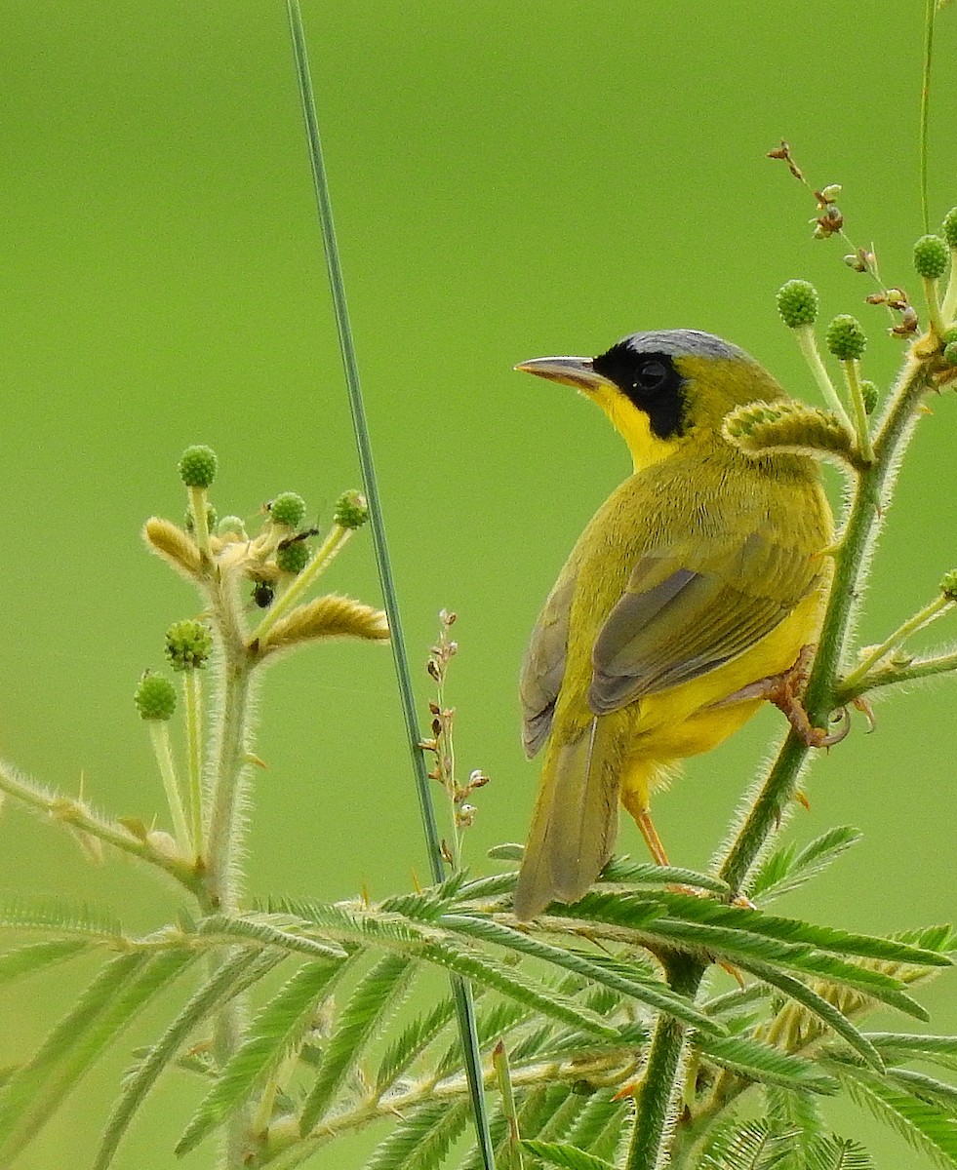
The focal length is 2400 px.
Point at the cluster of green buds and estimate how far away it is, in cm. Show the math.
Location: (240, 613)
Opposite edges: (170, 848), (282, 493)
Apparent size = sqrt((282 - 170)^2 + (848 - 493)^2) = 372 px
True size: about 5.5 cm
Distance = focal length * true size / apparent size = 2400 * 5.5 / 372 = 35.5 cm
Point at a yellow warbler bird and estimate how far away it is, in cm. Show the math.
Location: (664, 601)
Opposite edges: (571, 900), (735, 347)
Apparent size = sqrt((735 - 571)^2 + (900 - 347)^2) = 577 px
True size: about 11.6 cm
Distance = focal length * true size / apparent size = 2400 * 11.6 / 577 = 48.2 cm
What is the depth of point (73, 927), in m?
0.314
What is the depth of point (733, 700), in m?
0.465
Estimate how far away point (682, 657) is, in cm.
47.1
